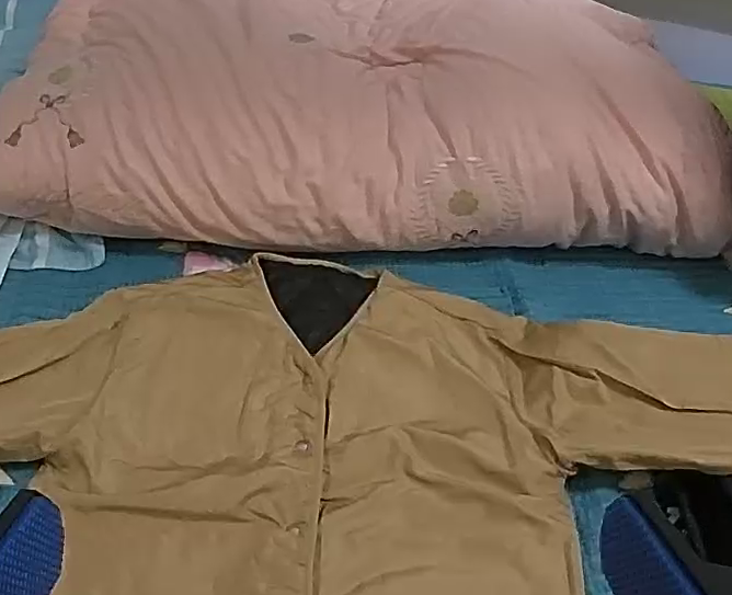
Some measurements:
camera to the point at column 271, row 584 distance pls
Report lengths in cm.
46.9 cm

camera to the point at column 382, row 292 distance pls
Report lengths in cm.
74.3 cm

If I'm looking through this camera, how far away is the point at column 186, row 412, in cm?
58.9 cm

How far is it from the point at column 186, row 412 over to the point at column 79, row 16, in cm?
58.7 cm

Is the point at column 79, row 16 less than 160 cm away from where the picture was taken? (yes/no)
Yes

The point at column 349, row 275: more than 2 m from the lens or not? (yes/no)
No

